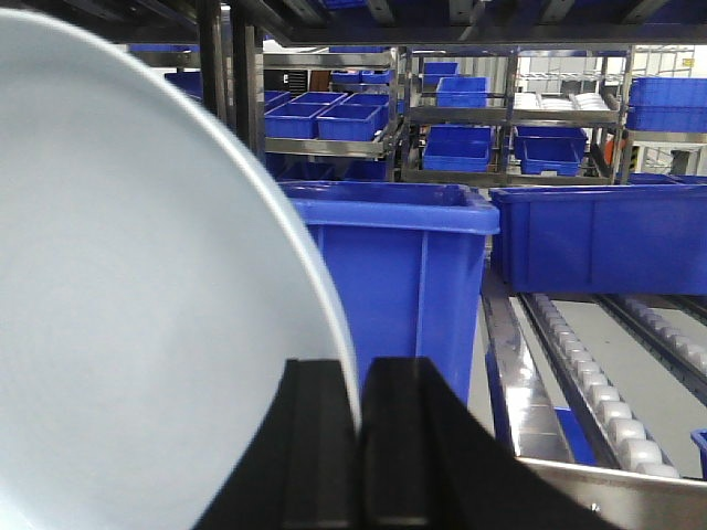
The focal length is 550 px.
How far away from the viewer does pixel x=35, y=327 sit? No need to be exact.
Roughly 15 cm from the viewpoint.
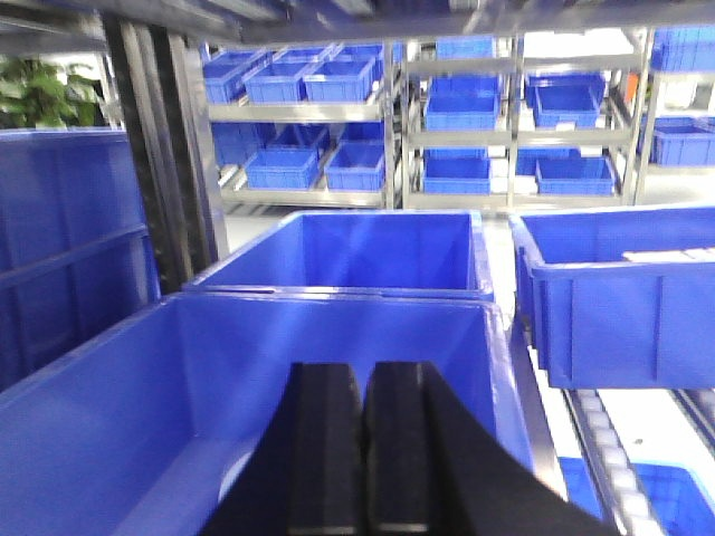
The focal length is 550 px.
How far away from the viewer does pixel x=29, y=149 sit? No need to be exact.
Roughly 69 cm from the viewpoint.
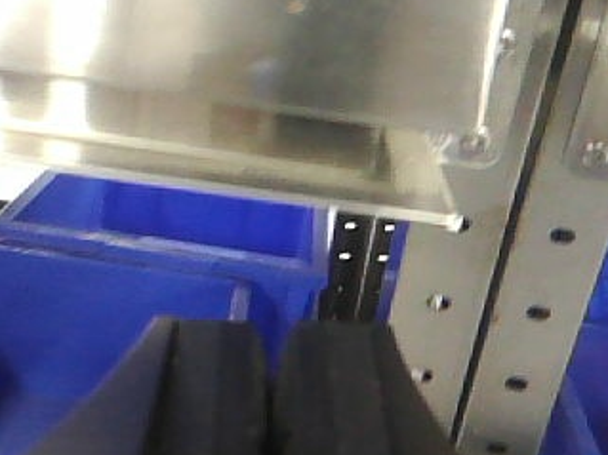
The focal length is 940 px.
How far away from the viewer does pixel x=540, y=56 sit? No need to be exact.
Roughly 44 cm from the viewpoint.
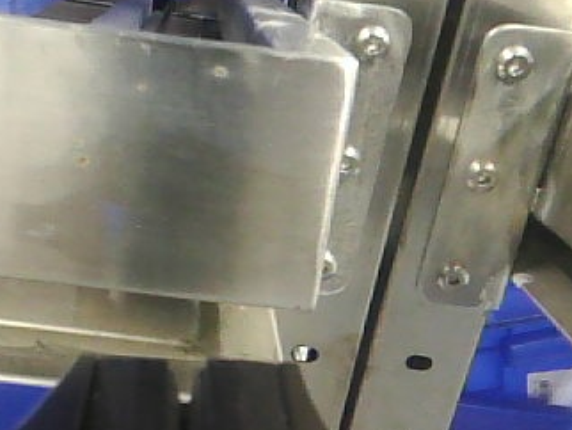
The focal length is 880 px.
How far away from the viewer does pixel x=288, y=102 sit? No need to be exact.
Roughly 22 cm from the viewpoint.
